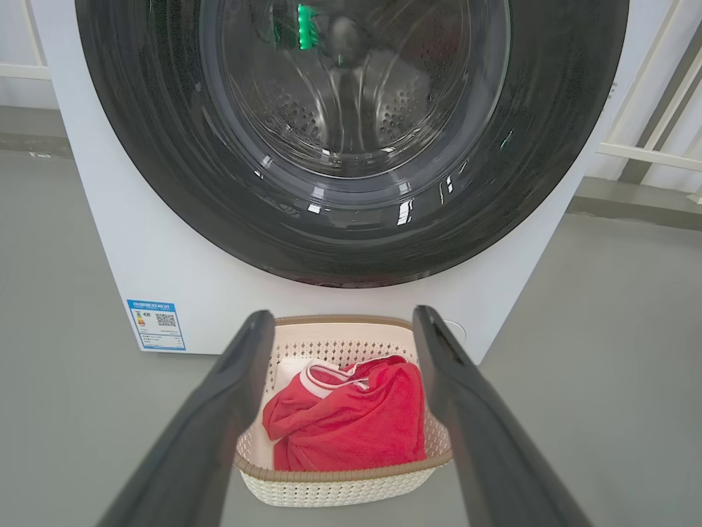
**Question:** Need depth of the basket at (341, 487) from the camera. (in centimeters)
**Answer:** Approximately 36.7 centimeters.

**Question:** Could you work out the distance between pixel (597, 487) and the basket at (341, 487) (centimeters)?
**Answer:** Approximately 37.8 centimeters.

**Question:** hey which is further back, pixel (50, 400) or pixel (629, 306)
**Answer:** Pixel (629, 306).

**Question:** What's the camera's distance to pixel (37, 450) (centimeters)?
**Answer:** Approximately 43.3 centimeters.

